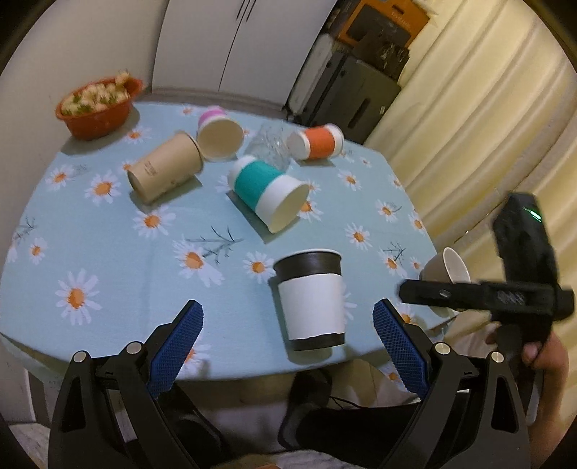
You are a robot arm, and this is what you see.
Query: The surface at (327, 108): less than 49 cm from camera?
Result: no
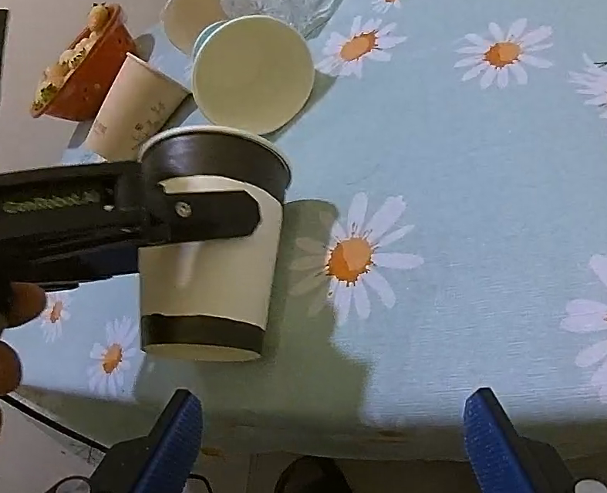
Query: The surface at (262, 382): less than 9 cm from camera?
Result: no
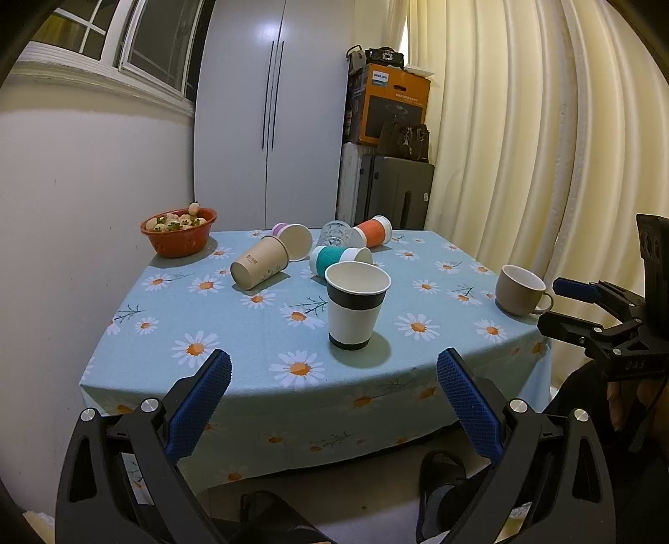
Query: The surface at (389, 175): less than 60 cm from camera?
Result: no
